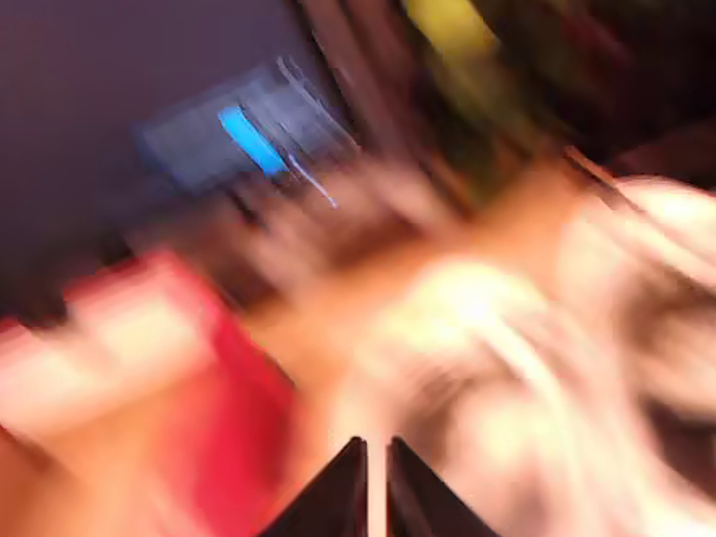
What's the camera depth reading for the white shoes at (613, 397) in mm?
The camera is 233 millimetres from the white shoes at (613, 397).
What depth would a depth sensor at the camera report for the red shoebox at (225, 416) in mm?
Approximately 402 millimetres.
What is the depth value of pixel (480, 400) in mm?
It's roughly 278 millimetres from the lens.
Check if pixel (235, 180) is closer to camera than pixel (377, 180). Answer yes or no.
Yes
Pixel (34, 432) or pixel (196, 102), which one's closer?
Pixel (196, 102) is closest.
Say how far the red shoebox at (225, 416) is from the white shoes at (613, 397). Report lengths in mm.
233 millimetres or so.
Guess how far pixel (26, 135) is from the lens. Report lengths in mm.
Pixel (26, 135) sits about 489 millimetres away.
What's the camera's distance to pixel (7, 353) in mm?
504 millimetres or so.
